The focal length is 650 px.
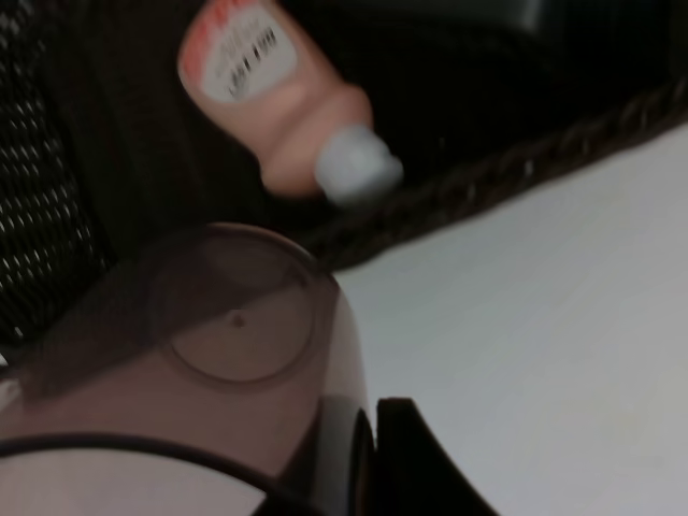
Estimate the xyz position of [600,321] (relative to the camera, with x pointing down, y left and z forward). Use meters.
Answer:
(0.031, -0.120, 0.308)

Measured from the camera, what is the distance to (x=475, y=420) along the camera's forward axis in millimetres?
313

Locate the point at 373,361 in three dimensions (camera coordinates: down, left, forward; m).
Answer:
(0.052, -0.015, 0.318)

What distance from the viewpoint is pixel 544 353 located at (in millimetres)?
310

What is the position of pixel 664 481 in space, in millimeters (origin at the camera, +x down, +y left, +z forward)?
(104, -149, 305)

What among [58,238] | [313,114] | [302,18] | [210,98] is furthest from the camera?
[302,18]

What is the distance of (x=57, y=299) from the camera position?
27.9 centimetres

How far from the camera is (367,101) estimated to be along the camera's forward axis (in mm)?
244

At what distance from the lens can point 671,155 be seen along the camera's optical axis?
30.4 cm

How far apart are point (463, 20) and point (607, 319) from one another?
0.507 ft

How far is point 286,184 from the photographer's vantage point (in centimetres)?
24.5

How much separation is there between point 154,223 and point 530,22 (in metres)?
0.201

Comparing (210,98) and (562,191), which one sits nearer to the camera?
(210,98)

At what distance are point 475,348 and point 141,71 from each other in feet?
0.687

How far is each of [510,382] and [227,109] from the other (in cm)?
18.0

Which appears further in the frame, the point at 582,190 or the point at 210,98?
the point at 582,190

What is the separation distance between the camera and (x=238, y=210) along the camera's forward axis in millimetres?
317

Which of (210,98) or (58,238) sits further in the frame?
(58,238)

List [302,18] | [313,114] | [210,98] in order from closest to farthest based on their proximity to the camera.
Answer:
[313,114] < [210,98] < [302,18]

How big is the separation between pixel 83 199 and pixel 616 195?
0.252m

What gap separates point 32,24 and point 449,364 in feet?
0.845

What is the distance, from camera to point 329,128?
237 mm

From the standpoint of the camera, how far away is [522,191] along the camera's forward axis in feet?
0.683
